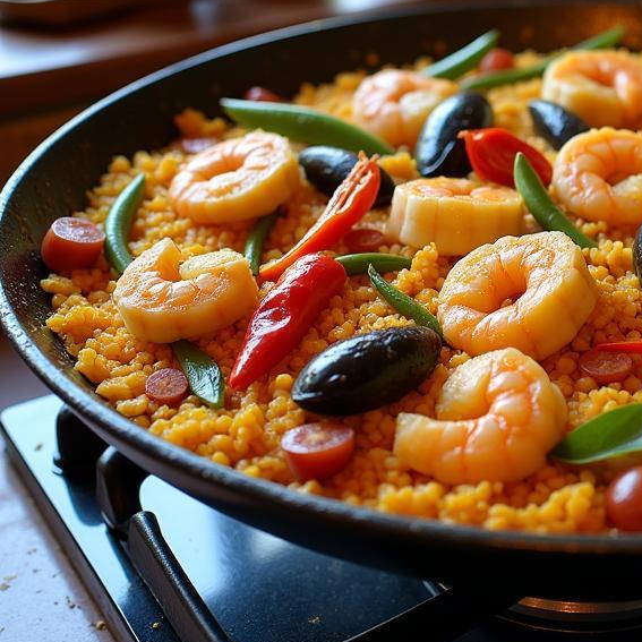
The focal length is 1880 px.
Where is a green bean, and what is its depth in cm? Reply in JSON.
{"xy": [304, 126], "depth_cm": 87.8}
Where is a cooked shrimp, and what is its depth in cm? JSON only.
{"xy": [485, 422], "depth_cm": 67.8}
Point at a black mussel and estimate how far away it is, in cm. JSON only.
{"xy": [367, 371], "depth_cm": 69.5}
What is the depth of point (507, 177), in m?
0.839
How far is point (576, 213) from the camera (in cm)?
82.0
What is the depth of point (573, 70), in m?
0.916
